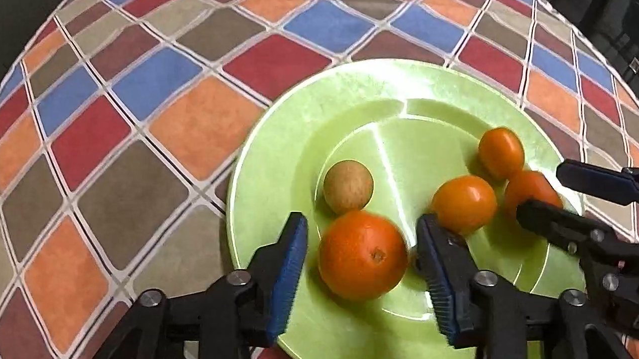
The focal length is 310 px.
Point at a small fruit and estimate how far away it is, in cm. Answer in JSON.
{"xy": [361, 251], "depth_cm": 11.6}
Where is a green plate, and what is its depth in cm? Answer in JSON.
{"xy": [414, 121], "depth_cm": 21.0}
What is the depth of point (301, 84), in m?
0.193
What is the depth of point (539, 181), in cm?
15.4
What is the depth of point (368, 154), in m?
0.187
